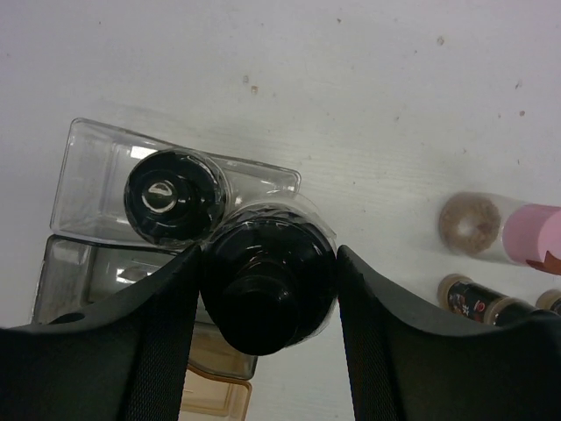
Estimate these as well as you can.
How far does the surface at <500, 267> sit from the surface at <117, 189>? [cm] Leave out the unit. 37.5
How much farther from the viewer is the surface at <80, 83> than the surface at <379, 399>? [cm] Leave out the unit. 20.1
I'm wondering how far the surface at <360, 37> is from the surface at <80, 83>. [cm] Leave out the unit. 24.7
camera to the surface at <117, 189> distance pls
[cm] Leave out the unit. 29.5
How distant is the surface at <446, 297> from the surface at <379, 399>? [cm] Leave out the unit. 27.8
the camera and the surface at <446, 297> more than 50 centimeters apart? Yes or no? no
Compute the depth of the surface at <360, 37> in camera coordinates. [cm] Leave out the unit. 30.8
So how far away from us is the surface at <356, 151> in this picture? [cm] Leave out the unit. 31.6
